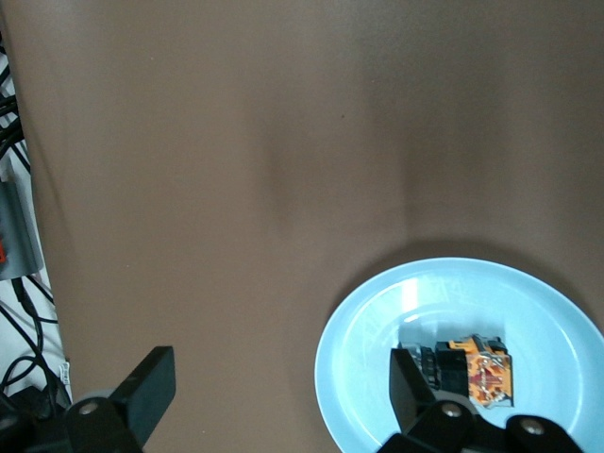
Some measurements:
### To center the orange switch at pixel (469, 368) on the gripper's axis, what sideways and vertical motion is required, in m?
0.111 meters right / 0.027 meters down

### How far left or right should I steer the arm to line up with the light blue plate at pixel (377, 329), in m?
0.062 meters right

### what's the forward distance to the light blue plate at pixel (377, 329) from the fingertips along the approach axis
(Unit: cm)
Approx. 9.4 centimeters

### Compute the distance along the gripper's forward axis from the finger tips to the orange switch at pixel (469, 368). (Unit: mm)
Approx. 56 millimeters

